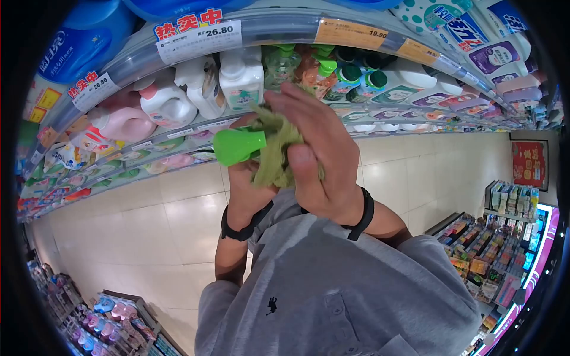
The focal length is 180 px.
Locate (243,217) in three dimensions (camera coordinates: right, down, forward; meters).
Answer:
(-0.071, 0.052, 0.249)

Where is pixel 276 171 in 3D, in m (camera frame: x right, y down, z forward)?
(-0.013, -0.007, 0.141)

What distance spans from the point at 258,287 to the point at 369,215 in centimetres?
19.6

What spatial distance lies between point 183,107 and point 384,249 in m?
0.535

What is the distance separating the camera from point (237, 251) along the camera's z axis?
11.90 inches

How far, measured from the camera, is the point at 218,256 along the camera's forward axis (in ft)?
1.036

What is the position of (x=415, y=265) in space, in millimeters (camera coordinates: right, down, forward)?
(184, 128, 208)

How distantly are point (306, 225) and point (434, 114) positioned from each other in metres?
1.277

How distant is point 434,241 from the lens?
253 millimetres

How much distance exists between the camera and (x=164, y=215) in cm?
132.3

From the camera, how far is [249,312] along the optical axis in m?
0.199

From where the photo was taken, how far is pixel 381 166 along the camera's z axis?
168.4 cm

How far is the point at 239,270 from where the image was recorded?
0.330 m

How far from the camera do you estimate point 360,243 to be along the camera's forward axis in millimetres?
289

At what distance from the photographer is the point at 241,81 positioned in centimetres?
31.2

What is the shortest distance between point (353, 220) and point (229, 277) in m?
0.282
